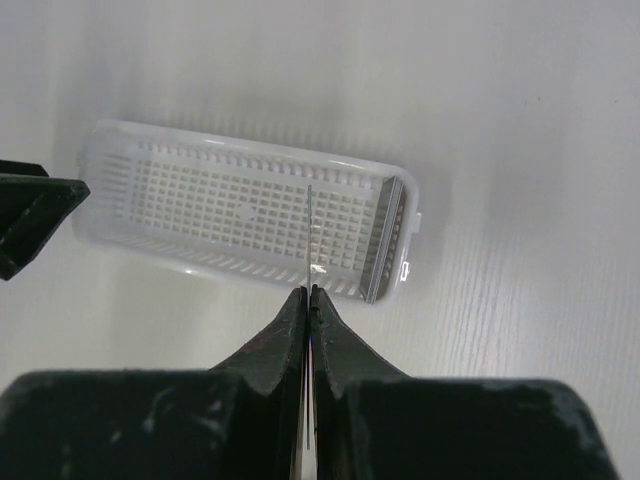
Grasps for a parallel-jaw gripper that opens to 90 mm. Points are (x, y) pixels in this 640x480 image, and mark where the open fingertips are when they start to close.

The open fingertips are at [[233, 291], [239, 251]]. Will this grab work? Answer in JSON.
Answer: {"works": true}

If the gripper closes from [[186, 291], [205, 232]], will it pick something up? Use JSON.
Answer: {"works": true}

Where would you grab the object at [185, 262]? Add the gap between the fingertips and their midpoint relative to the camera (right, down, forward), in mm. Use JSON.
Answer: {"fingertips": [[209, 284], [215, 244]], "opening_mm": 35, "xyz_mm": [-92, 18, 335]}

